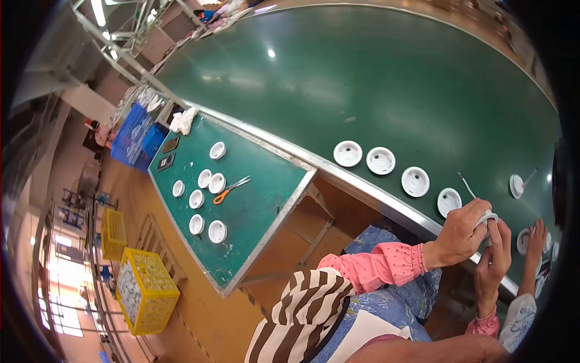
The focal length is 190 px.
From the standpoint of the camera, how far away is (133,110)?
1793 mm

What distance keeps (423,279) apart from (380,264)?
299mm

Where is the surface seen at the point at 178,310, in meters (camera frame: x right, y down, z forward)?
(-1.137, 1.346, 1.402)

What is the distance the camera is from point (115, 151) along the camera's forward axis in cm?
159.7

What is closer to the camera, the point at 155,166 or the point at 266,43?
the point at 155,166

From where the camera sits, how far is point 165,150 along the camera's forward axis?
902 mm

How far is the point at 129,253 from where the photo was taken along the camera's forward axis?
3.846 ft

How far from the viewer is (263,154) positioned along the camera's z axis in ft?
1.99

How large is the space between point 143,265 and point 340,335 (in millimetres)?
1889

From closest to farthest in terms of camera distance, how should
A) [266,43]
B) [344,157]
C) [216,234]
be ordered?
[344,157] → [216,234] → [266,43]

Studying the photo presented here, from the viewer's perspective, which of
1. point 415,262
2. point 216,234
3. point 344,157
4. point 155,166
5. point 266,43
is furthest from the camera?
point 266,43

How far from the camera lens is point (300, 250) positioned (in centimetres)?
109.9

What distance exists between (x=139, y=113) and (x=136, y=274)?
1.93 metres

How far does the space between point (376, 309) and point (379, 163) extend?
0.34 metres

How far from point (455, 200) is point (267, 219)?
51.1cm

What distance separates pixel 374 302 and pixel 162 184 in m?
1.01

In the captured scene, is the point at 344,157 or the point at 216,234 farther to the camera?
the point at 216,234

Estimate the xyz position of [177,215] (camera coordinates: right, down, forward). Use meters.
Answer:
(-0.461, 0.131, 0.696)

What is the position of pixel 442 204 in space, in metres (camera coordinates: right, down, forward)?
(0.371, 0.045, 0.317)

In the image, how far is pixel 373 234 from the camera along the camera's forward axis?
0.54m

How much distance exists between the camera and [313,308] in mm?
190

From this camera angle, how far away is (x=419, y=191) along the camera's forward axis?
0.36 meters
